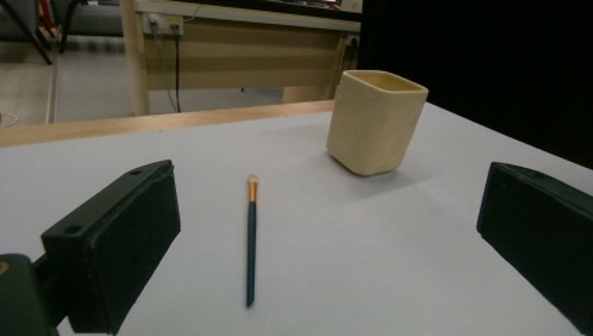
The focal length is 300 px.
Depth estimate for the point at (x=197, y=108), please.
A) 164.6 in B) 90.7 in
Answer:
B) 90.7 in
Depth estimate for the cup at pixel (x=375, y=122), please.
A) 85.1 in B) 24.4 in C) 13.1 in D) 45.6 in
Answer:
C) 13.1 in
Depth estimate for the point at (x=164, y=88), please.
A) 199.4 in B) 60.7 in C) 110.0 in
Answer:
B) 60.7 in
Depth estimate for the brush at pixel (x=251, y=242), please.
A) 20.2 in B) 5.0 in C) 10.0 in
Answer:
C) 10.0 in
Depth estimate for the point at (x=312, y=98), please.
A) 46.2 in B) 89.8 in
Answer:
B) 89.8 in
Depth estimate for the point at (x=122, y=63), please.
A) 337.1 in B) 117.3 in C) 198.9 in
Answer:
B) 117.3 in
